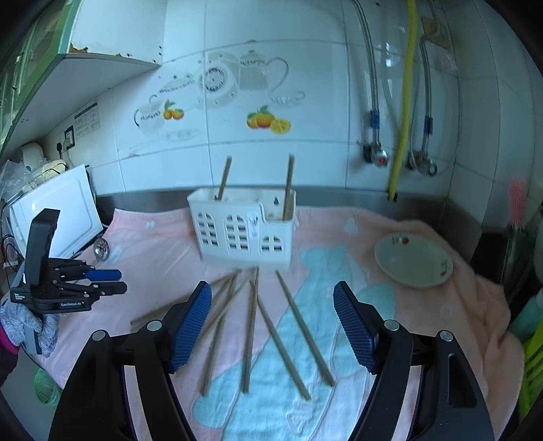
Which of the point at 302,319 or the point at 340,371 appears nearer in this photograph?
the point at 340,371

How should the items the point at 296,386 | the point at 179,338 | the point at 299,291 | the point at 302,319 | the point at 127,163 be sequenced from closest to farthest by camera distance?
the point at 179,338 → the point at 296,386 → the point at 302,319 → the point at 299,291 → the point at 127,163

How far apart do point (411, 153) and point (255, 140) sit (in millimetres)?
367

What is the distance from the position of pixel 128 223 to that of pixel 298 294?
1.816 feet

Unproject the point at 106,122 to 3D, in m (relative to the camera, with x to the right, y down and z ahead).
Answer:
(-0.515, -0.339, 0.436)

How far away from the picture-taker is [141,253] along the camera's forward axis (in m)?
0.444

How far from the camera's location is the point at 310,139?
429mm

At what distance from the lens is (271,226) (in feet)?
1.145

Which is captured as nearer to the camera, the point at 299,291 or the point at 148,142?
the point at 299,291

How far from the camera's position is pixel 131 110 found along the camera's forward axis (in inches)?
16.46

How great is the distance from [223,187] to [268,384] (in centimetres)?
29.0

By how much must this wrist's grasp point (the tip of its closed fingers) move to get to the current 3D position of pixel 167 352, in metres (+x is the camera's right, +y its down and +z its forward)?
(-0.041, 0.010, -0.067)

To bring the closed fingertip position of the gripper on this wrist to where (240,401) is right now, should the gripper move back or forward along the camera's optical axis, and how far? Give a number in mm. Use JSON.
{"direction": "forward", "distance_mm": 54}

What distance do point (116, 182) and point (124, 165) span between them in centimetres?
8.0

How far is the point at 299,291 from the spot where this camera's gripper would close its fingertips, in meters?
0.232

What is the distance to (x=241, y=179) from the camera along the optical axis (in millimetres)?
497

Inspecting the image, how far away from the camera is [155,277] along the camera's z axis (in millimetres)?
374

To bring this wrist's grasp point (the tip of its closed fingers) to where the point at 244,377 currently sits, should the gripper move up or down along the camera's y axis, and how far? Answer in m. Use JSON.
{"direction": "down", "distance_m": 0.147}

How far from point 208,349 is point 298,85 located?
1.689 ft

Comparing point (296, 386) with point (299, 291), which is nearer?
point (296, 386)

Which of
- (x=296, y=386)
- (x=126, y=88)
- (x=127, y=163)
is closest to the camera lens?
(x=296, y=386)

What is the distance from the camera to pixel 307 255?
43.6cm

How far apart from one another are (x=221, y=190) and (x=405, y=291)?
0.370 m

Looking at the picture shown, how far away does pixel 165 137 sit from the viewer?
457 millimetres

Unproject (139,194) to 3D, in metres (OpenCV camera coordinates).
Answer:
(-0.392, -0.107, 0.528)

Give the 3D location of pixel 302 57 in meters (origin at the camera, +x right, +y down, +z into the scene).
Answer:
(0.069, -0.376, 0.333)

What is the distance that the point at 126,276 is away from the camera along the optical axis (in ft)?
1.215
